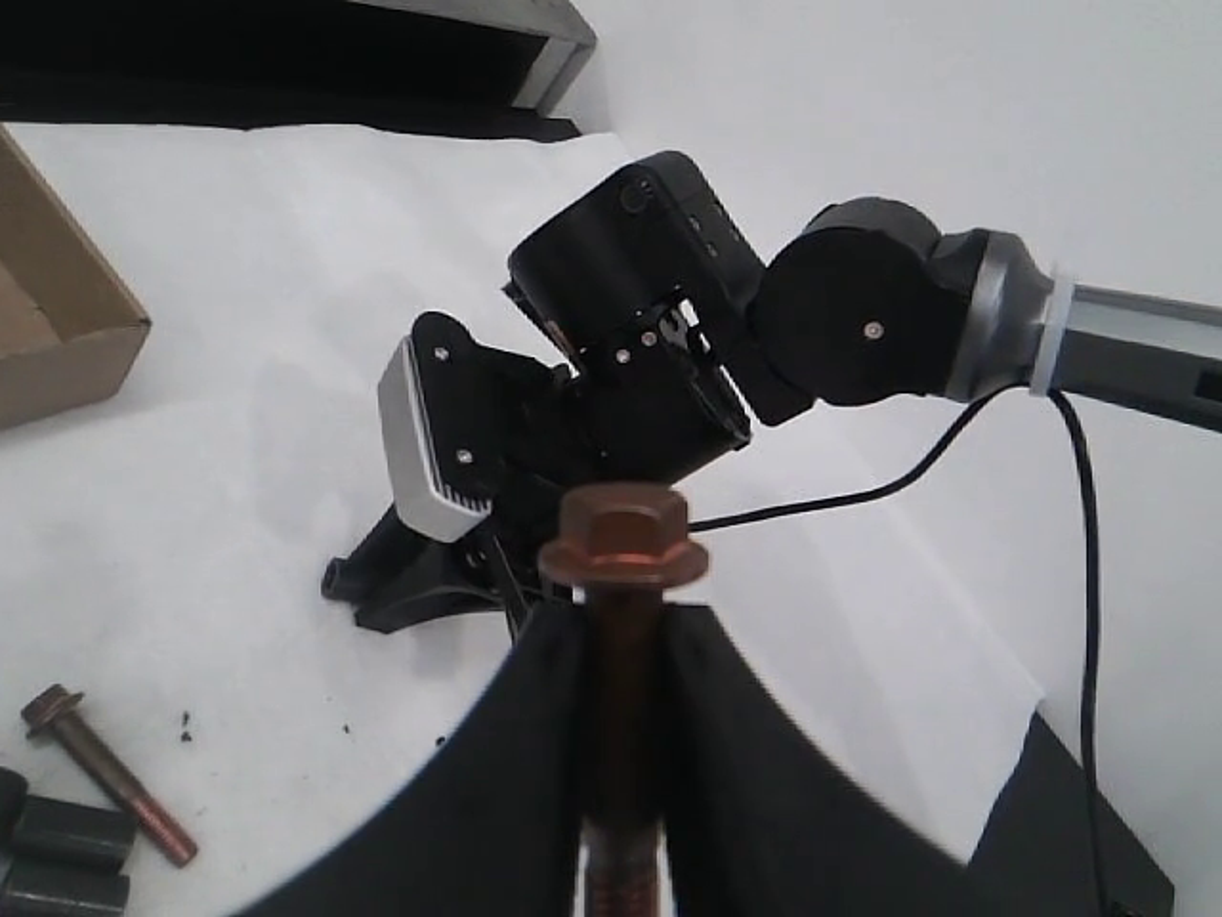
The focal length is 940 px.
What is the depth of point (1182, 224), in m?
0.605
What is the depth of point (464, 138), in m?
0.715
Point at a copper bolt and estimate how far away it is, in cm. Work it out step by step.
Pixel: (52, 715)
Endpoints: (37, 697), (182, 827)
Apparent size = √((182 - 37)² + (827 - 697)²) = 195 px
Real size ≈ 6.4 cm
Depth = focal length × real size / apparent size = 940 × 6.4 / 195 = 30.9 cm
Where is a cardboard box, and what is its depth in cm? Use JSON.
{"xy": [65, 300], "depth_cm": 39.4}
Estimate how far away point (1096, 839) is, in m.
0.637
